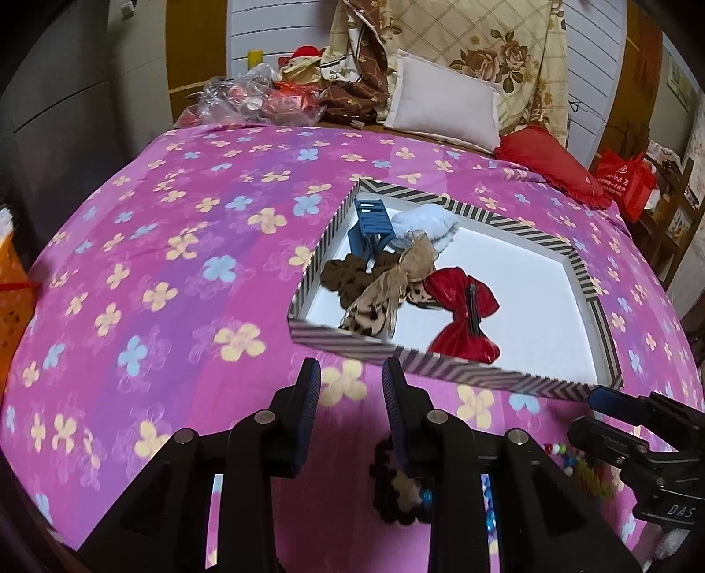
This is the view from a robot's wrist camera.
How far does the spot at pixel (488,137) lie from the point of view of this shot? No need to be exact. The distance from the camera to the spot at pixel (488,137) is 71 cm.
From this vantage point, how far off is the spot at pixel (529,332)? No need to be exact. In this image, the depth of the spot at pixel (529,332) is roughly 24 cm.
Camera-to-spot at pixel (524,253) range? No need to be exact. The spot at pixel (524,253) sits 32 cm from the camera.
How far does the camera sit from the spot at pixel (368,454)? No need to be exact. The spot at pixel (368,454) sits 16 cm from the camera.
Estimate the real-world distance between the spot at pixel (488,137) and the spot at pixel (411,319). No need to be exact. Measured in 3D, the distance from the spot at pixel (488,137) to the spot at pixel (411,319) is 84 cm.
When you look at this photo, can you tell me which of the two, the spot at pixel (383,261) or the spot at pixel (130,236), is positioned farther away from the camera that took it? For the spot at pixel (383,261) versus the spot at pixel (130,236), the deeper object is the spot at pixel (130,236).
Range to the spot at pixel (411,319)? No need to be exact. The spot at pixel (411,319) sits 23 cm from the camera.
